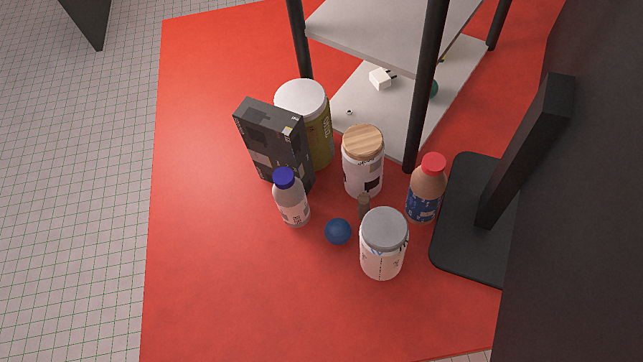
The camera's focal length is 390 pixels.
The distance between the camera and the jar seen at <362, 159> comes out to five hundred forty-seven millimetres.
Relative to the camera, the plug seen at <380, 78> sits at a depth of seven hundred forty-four millimetres.
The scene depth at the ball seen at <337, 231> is five hundred eighty-six millimetres.
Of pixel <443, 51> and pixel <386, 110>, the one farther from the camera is pixel <386, 110>.
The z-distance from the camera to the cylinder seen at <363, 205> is five hundred eighty-three millimetres.
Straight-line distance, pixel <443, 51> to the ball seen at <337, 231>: two hundred ninety millimetres.
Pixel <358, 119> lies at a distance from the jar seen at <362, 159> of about one hundred ninety-nine millimetres.
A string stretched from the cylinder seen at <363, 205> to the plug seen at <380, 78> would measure two hundred eighty-six millimetres.
